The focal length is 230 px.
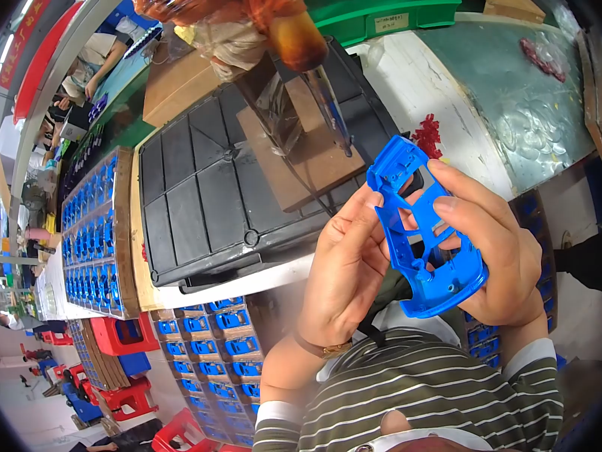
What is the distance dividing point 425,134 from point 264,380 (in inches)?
17.68

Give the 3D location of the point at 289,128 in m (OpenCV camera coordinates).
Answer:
(-0.011, -0.092, 0.206)

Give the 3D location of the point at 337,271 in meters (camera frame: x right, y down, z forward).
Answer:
(0.027, 0.034, 0.168)

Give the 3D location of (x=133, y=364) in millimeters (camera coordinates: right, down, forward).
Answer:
(-1395, 1173, 1280)

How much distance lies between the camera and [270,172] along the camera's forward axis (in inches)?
9.91

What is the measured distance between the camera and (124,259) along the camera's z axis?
1.463 feet

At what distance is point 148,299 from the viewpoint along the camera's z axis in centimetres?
44.3

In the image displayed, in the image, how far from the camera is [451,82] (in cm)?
28.7

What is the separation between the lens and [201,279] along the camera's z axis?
324 mm

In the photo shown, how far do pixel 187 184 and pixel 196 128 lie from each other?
0.299 ft

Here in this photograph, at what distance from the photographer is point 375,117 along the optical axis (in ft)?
0.793

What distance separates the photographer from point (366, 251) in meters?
0.180

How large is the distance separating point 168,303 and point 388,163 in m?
0.491

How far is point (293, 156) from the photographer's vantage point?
0.243m

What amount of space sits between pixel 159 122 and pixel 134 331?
6.289ft

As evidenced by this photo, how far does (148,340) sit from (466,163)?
181.3 centimetres

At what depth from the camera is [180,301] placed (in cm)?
41.6
